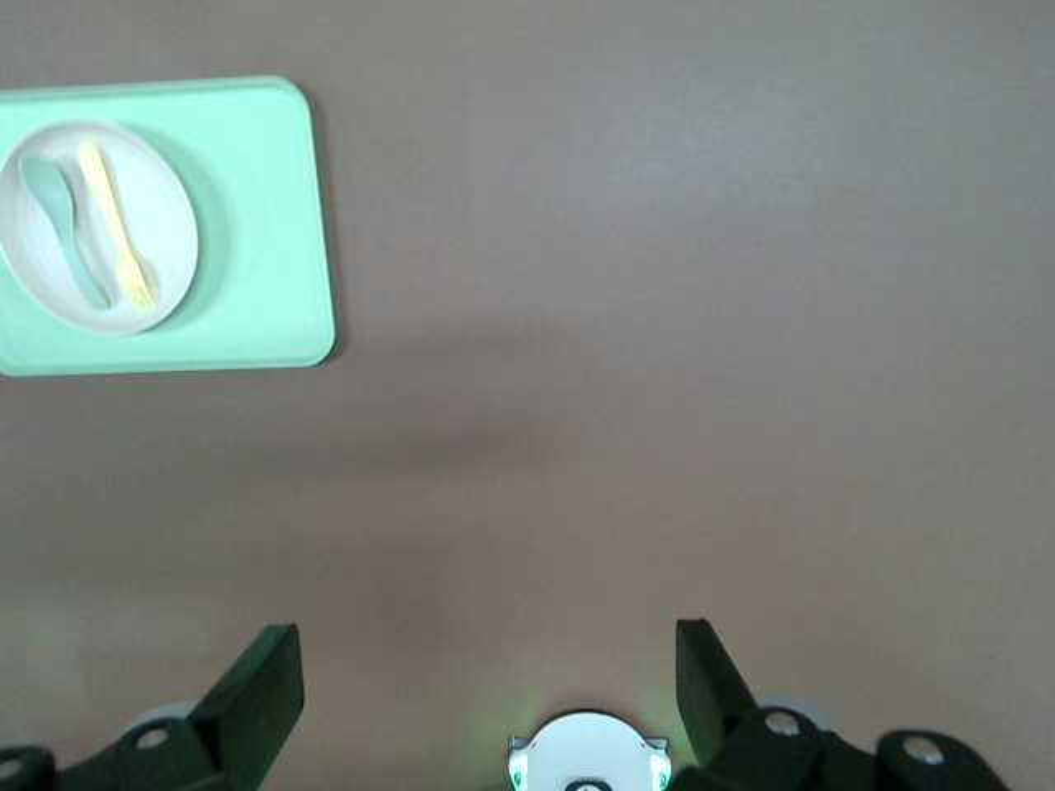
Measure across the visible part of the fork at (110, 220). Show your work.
True size ~ 16.0 cm
Edges: (82, 142), (143, 309)
Size in the image = sqrt((143 - 82)**2 + (309 - 142)**2) = 178 px
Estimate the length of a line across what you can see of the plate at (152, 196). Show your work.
True size ~ 20.0 cm
Edges: (98, 122), (98, 332)
Size in the image = 332 - 122 = 210 px
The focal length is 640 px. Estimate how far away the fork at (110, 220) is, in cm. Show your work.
Depth = focal length * true size / size in the image = 640 * 16.0 / 178 = 57.5 cm
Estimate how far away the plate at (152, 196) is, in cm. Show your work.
Depth = focal length * true size / size in the image = 640 * 20.0 / 210 = 61.0 cm
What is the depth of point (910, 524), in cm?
64.4
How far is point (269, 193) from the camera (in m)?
0.601
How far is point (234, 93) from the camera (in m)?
0.580
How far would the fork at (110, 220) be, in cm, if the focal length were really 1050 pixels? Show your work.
Depth = focal length * true size / size in the image = 1050 * 16.0 / 178 = 94.4 cm
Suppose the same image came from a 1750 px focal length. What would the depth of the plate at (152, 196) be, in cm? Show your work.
Depth = focal length * true size / size in the image = 1750 * 20.0 / 210 = 166.7 cm
